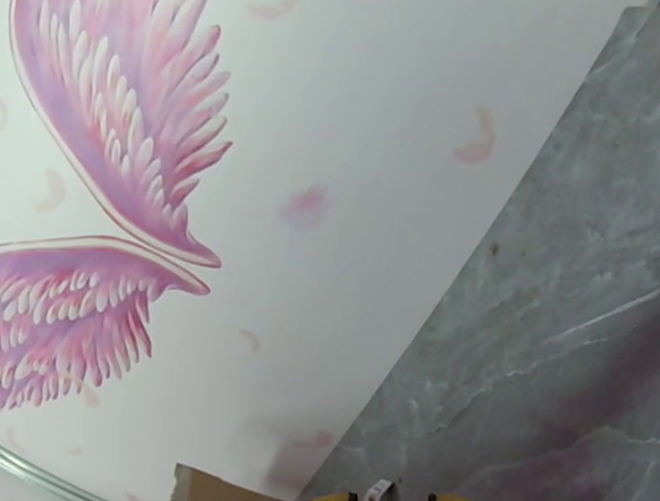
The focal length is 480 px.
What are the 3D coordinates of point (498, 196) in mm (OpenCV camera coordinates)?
(193, -64, 529)

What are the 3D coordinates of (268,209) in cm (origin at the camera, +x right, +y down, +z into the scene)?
(-7.1, -4.7, 54.3)

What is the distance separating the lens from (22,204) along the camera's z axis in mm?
541

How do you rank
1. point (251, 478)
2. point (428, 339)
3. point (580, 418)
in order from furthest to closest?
point (251, 478) → point (428, 339) → point (580, 418)

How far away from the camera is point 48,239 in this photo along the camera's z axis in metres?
0.561

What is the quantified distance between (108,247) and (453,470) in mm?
481

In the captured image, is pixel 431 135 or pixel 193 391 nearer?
pixel 431 135

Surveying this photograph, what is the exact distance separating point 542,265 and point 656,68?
0.230 meters

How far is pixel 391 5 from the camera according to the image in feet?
1.472

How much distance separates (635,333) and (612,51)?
336 mm

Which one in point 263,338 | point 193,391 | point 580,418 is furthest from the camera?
point 193,391

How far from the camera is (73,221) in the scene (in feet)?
1.810

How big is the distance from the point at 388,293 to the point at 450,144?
0.195 m

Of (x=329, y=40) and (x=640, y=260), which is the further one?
(x=329, y=40)

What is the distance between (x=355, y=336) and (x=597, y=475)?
38.7 cm

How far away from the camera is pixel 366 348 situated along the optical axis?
618 millimetres

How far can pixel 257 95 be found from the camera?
492mm

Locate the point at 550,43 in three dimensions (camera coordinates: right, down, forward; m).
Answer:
(0.238, -0.236, 0.453)

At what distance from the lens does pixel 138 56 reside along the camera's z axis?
18.54 inches

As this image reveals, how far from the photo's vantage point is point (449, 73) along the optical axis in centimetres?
47.6

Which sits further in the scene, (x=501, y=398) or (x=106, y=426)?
(x=106, y=426)

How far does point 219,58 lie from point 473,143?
0.295 meters

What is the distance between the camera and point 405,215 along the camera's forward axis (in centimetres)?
54.4
